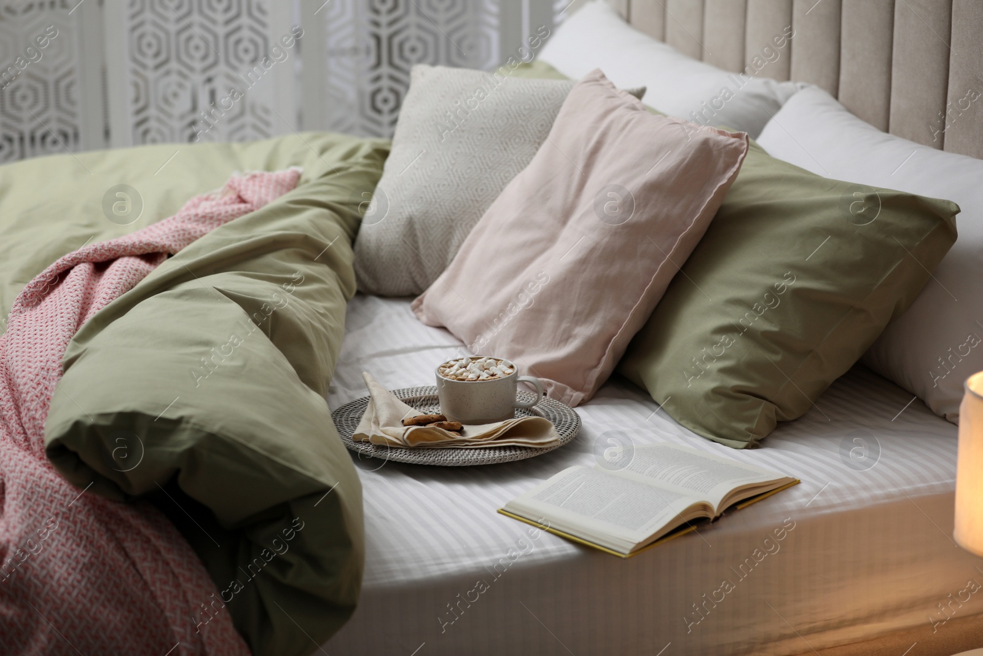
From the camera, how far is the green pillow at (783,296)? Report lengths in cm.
Roughly 182 centimeters.
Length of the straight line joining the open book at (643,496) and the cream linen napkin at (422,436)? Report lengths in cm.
About 31 centimeters apart.
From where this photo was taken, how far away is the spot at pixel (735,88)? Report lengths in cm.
Its depth is about 243 centimeters.
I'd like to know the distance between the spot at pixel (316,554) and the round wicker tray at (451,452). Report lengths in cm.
About 34 centimeters, straight-line.
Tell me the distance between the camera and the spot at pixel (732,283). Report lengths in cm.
Depth: 187 centimeters.
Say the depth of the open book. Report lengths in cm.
Its depth is about 163 centimeters.
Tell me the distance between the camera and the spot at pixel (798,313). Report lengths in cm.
Looks like 181 centimeters.
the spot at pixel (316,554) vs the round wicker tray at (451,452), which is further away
The round wicker tray at (451,452) is more distant.
